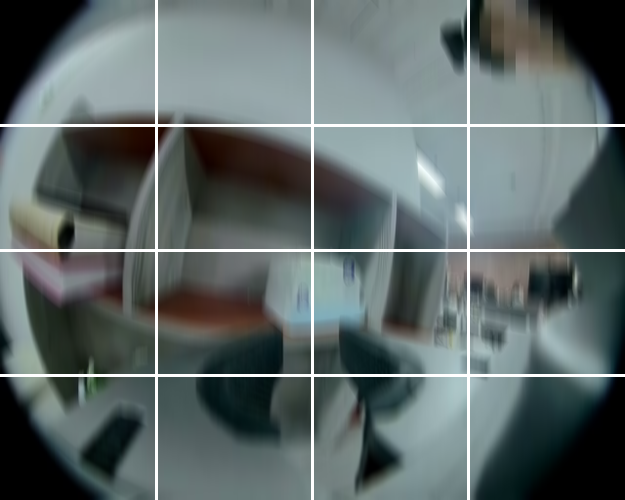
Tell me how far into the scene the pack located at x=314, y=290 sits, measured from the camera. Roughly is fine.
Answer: Depth: 18 cm.
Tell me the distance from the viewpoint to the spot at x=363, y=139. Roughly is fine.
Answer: Maybe 38 cm.
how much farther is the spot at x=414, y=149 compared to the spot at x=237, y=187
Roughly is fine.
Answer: About 29 cm further away.
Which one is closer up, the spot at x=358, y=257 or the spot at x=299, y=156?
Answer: It's the spot at x=299, y=156.
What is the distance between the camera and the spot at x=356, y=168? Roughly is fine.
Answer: The depth is 36 cm.
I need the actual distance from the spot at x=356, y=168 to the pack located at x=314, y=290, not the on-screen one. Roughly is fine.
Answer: Estimated: 35 cm.
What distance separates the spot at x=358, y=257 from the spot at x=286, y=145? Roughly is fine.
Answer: ~21 cm
